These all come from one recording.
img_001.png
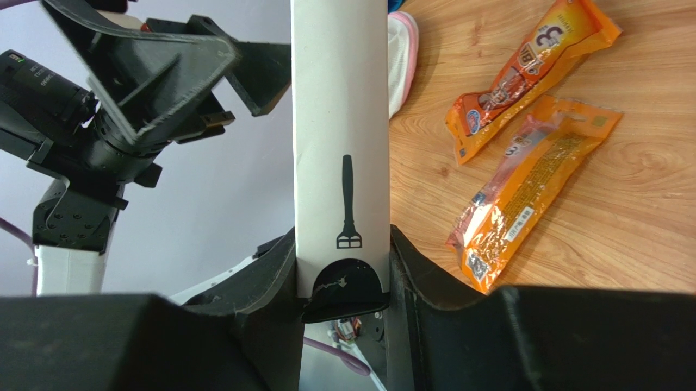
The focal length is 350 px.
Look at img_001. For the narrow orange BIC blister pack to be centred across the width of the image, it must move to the left.
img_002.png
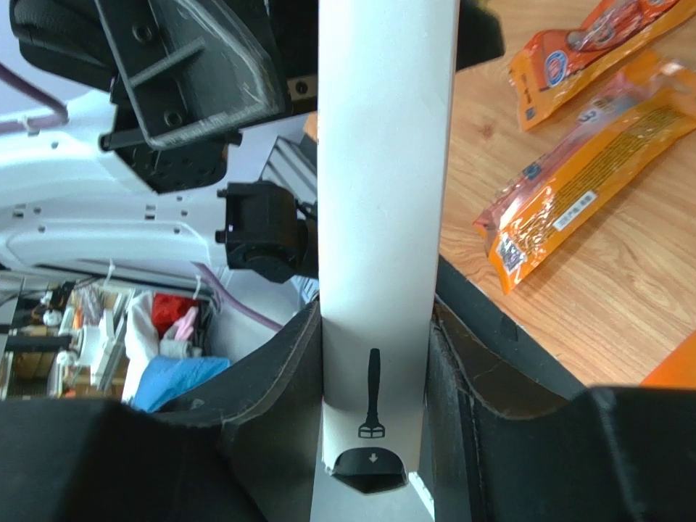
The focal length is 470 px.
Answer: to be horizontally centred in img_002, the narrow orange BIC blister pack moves left.
